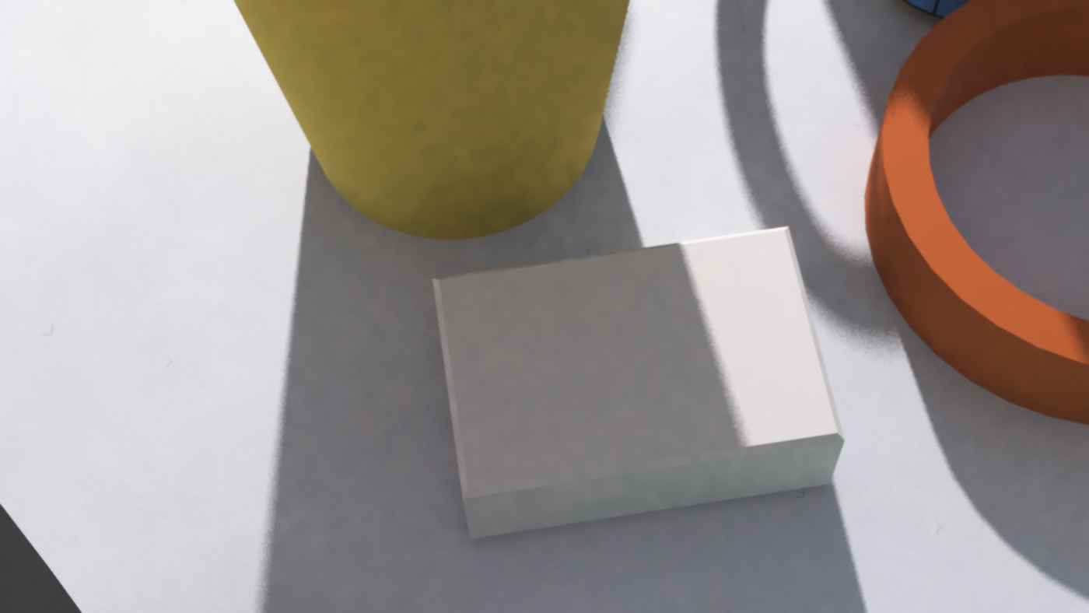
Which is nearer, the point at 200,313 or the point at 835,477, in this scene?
the point at 835,477

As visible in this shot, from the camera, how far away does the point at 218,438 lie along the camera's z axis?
12.55 inches

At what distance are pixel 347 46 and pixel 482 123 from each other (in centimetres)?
3.4

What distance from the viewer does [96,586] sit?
305 mm

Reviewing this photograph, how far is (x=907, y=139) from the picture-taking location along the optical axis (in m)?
0.319

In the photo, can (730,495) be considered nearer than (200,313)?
Yes

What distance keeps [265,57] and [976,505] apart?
159 millimetres

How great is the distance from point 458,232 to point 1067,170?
5.14 inches

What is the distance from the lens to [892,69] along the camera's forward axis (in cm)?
35.7

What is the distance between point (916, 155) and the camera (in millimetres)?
317

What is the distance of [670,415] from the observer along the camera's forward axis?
11.54 inches

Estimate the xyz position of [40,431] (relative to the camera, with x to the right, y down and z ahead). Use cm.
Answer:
(-10.0, 2.5, 32.0)

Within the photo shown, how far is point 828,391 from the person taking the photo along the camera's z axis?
295 mm

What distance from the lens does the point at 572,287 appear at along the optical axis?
1.005ft

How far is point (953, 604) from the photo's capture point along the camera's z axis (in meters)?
0.299

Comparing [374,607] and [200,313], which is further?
[200,313]

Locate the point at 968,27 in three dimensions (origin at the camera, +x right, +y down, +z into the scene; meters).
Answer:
(0.088, -0.058, 0.332)

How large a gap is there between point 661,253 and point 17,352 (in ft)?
0.437

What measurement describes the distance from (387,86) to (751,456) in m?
0.093

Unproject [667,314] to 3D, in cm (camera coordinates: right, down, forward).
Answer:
(2.3, 0.2, 30.3)

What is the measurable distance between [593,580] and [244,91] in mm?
137
